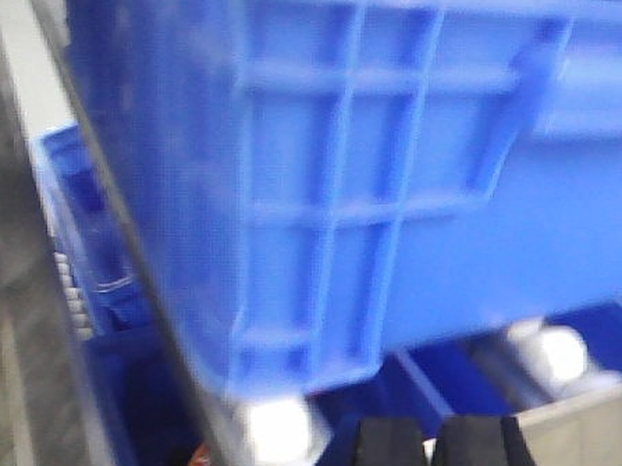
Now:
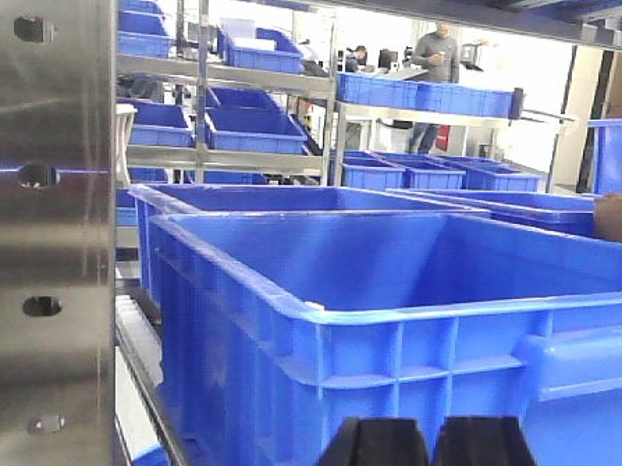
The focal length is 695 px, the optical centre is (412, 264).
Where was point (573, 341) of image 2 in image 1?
[591, 62]
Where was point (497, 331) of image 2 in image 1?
[495, 35]
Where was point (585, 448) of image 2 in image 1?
[568, 196]
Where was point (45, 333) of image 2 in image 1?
out of view
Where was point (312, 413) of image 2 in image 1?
[230, 115]
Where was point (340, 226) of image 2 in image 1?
out of view
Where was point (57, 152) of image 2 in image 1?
out of view
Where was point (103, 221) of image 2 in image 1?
out of view
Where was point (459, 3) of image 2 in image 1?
out of view
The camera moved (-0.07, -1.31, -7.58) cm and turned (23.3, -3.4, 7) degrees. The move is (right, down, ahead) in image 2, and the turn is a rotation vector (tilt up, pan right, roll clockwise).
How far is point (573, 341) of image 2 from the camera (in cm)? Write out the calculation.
Match in image 1: (591, 62)
Lens distortion: small
Corrected for the turn = (591, 62) rotated by (-23.3, 3.4, -7) degrees = (620, 327)
Parallax in x = 620 - 573 = 47 px
Pixels from centre = 620 - 412 = 208 px
Depth = (focal length * move right - pixels from centre * move ahead) / parallax = (695 * (-0.07) - 208 * (-7.58)) / 47 = (-48.65 - (-1576.64)) / 47 = 1527.99 / 47 = 32.5 cm
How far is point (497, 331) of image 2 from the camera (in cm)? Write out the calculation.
Match in image 1: (495, 35)
Lens distortion: small
Corrected for the turn = (495, 35) rotated by (-23.3, 3.4, -7) degrees = (522, 314)
Parallax in x = 522 - 497 = 25 px
Pixels from centre = 522 - 412 = 110 px
Depth = (focal length * move right - pixels from centre * move ahead) / parallax = (695 * (-0.07) - 110 * (-7.58)) / 25 = (-48.65 - (-833.8)) / 25 = 785.15 / 25 = 31.4 cm
